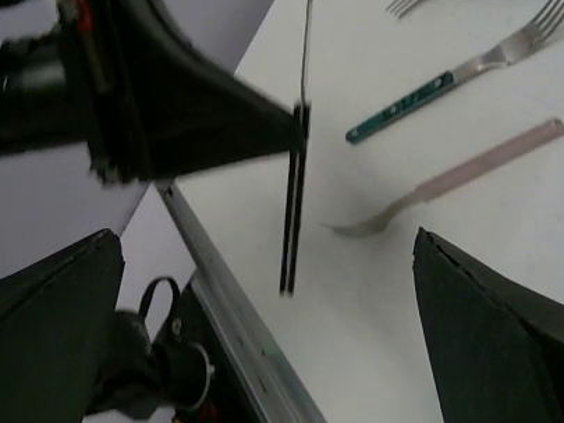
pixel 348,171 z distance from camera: 0.503 metres
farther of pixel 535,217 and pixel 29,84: pixel 535,217
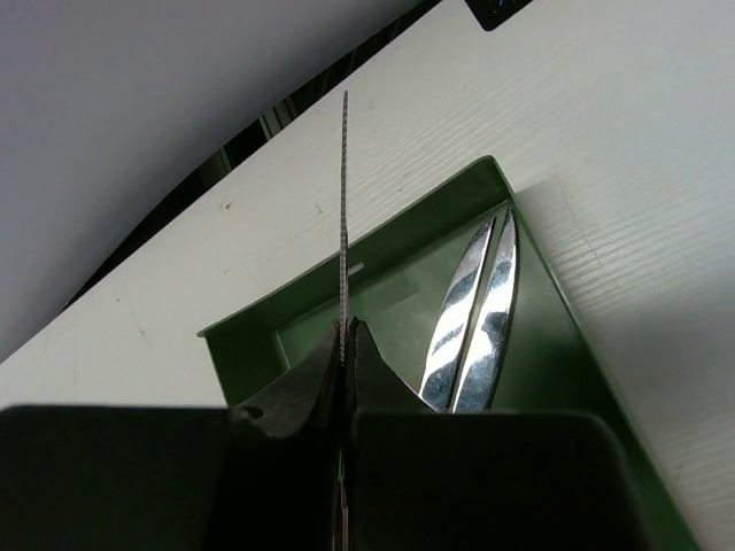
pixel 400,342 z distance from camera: 0.268 metres
